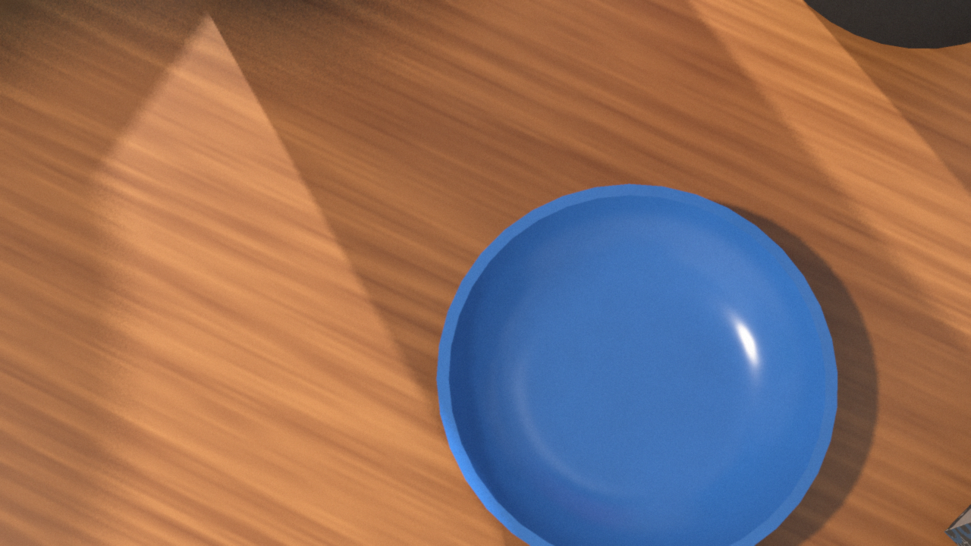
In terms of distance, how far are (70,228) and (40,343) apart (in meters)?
0.031

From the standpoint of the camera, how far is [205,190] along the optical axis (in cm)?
44.2

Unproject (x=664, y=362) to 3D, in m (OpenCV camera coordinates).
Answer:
(0.046, 0.023, 0.430)

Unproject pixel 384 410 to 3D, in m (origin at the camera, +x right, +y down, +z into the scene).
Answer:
(-0.026, 0.035, 0.429)

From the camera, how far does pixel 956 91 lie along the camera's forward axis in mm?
456

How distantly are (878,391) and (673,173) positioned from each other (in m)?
0.079

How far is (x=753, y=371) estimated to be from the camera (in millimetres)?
429

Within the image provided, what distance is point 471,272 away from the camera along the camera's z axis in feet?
1.371

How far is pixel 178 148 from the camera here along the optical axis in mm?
445

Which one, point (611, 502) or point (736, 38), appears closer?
point (611, 502)

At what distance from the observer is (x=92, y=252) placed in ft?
1.435

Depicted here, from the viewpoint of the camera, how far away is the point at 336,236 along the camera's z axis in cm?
44.0

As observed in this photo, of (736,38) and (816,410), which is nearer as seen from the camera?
(816,410)

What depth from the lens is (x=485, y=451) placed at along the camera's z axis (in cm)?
41.4

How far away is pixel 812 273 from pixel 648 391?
56 millimetres

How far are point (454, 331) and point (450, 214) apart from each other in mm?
42

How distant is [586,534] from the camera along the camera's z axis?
41.1 cm

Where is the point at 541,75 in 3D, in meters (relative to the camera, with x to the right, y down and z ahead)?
(0.015, -0.054, 0.453)

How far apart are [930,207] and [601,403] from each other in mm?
105

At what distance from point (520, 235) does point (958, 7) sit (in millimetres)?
129
